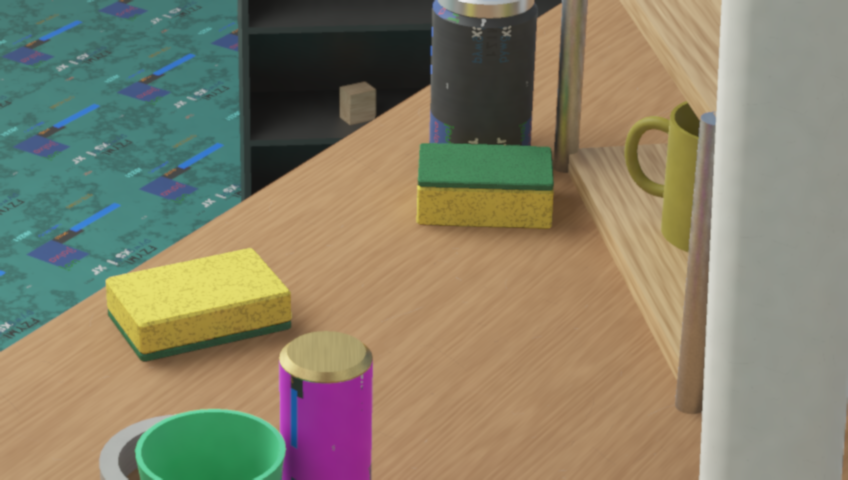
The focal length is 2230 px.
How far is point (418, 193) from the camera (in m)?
1.68
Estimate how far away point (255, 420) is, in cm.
128.0
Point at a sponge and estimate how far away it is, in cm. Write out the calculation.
Pixel: (198, 304)
Edge pixels: (113, 322), (285, 286)
Span in pixels = √((285 - 113)² + (322 - 286)²) = 176 px
Real span ≈ 12.1 cm
Distance = focal length × real span / span in pixels = 2230 × 12.1 / 176 = 153.3 cm
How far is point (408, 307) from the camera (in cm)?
157.9
